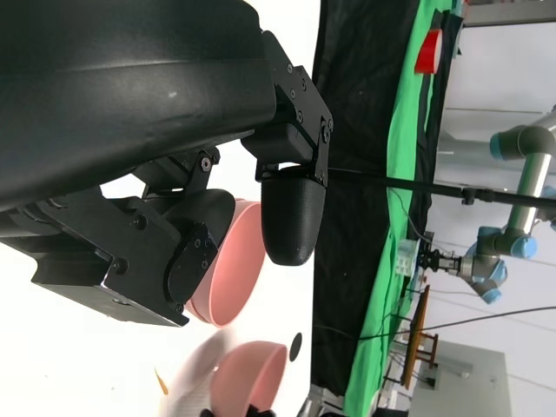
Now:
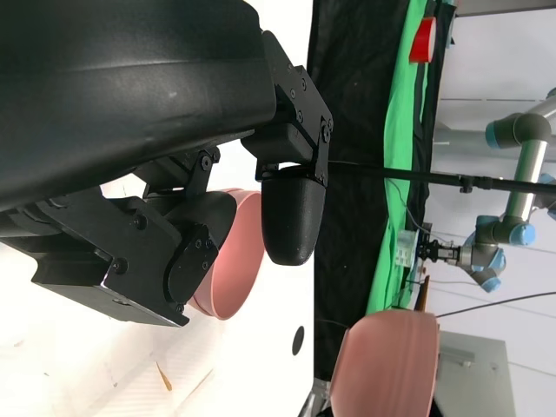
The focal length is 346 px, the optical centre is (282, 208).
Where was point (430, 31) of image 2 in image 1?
[436, 43]
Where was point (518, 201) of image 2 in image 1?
[520, 214]
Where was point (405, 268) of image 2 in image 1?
[405, 277]
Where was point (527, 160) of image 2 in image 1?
[531, 172]
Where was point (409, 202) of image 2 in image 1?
[411, 212]
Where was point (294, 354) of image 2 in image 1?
[291, 360]
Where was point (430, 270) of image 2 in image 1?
[430, 280]
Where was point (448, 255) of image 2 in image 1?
[449, 265]
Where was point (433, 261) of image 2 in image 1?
[434, 270]
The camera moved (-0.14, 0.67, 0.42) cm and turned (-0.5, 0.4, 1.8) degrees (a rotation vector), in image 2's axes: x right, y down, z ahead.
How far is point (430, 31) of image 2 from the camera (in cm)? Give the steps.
Same point in image 1: (436, 43)
Lens distortion: small
With the camera's turn undone = (436, 43) rotated by (0.5, -0.4, -1.8) degrees = (428, 35)
Disparity in y = 35 − 31 = 4 px, too small to triangulate
Estimated depth ≈ 79.1 cm
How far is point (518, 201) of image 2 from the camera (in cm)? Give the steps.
Same point in image 1: (520, 214)
Lens distortion: small
With the camera's turn undone = (520, 214) rotated by (0.5, -0.4, -1.8) degrees = (516, 204)
Disparity in y = 204 − 201 = 3 px, too small to triangulate
Estimated depth ≈ 112.9 cm
